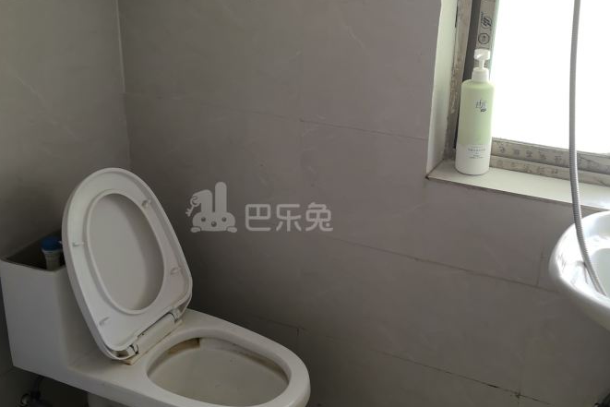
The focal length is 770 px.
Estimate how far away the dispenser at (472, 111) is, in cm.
171.0
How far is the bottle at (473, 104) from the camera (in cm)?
171.0
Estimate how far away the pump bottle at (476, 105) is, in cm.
171.0
